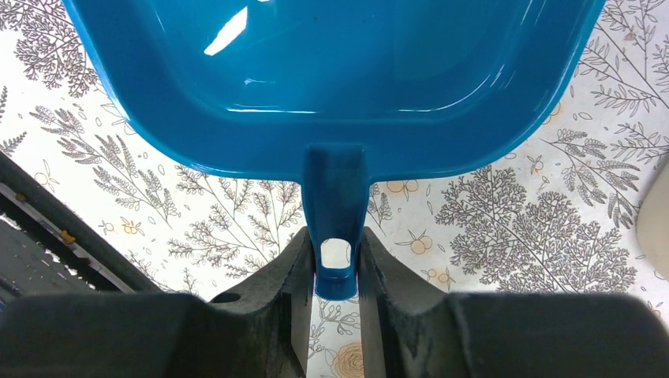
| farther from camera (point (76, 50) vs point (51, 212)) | Point (51, 212) |
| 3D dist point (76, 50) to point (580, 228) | 0.342 m |
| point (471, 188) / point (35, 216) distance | 0.300 m |
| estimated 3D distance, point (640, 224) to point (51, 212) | 0.401 m |
